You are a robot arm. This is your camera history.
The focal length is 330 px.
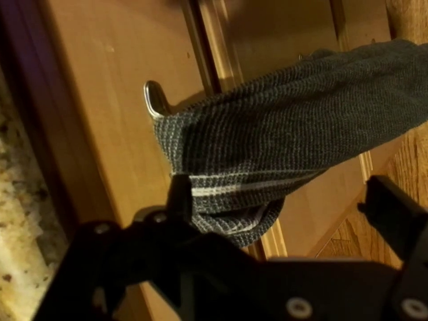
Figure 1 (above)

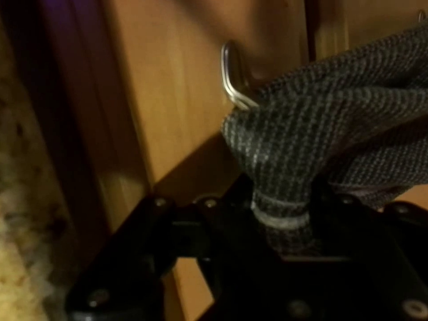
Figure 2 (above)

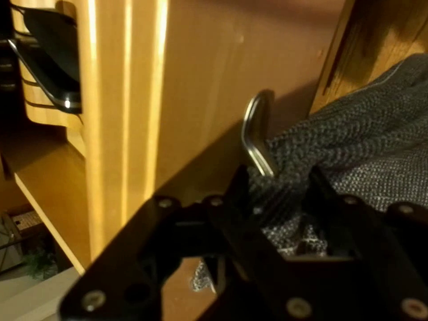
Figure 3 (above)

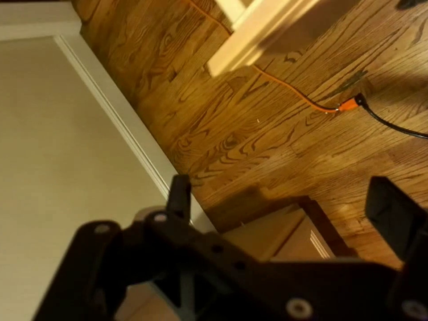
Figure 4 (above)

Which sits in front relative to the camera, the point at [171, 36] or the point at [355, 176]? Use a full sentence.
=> Of the point at [171, 36] and the point at [355, 176], the camera is closer to the point at [355, 176].
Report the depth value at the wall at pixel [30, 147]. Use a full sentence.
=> The camera sees the wall at pixel [30, 147] at a depth of 129.3 centimetres.
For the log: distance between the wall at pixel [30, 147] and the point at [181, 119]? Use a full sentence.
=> The point at [181, 119] lies at a distance from the wall at pixel [30, 147] of about 62.7 centimetres.
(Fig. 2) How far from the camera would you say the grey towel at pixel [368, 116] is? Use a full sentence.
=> In camera coordinates, the grey towel at pixel [368, 116] has a depth of 13.3 centimetres.
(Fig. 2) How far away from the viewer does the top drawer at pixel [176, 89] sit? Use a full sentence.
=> Seen from the camera, the top drawer at pixel [176, 89] lies at a depth of 13.1 centimetres.
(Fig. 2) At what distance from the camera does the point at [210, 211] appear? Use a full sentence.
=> The range from the camera to the point at [210, 211] is 11.6 centimetres.
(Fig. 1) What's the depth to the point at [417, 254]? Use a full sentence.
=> The point at [417, 254] appears at a camera distance of 8.9 centimetres.
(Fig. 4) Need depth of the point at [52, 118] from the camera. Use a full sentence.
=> The distance from the camera to the point at [52, 118] comes out to 140.9 centimetres.
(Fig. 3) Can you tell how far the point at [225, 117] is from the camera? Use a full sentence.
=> The photo places the point at [225, 117] at a depth of 15.4 centimetres.
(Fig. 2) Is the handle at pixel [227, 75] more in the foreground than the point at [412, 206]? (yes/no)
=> no
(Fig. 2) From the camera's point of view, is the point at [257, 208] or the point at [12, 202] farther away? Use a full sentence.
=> From the camera's viewpoint, the farther of the point at [12, 202] and the point at [257, 208] is the point at [257, 208].
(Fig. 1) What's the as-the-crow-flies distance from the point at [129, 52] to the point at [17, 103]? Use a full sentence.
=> Between the point at [129, 52] and the point at [17, 103], the distance is 7.7 centimetres.
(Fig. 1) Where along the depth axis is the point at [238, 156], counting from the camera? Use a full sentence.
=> The range from the camera to the point at [238, 156] is 21.3 centimetres.
